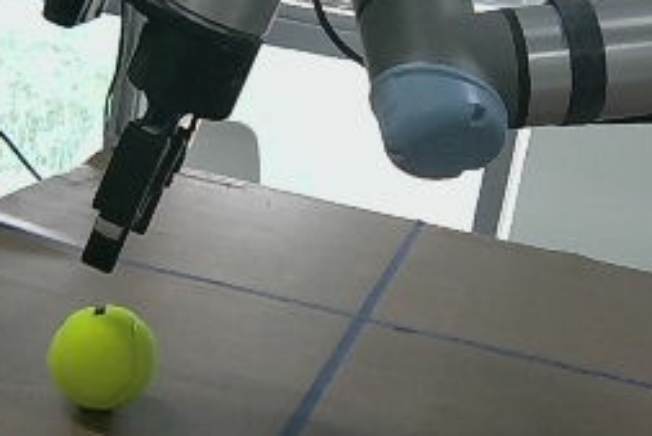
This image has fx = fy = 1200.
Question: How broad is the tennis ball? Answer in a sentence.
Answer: Edge to edge, the tennis ball spans 0.068 m.

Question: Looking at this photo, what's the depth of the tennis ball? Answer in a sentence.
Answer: The picture puts the tennis ball at a depth of 0.755 m.

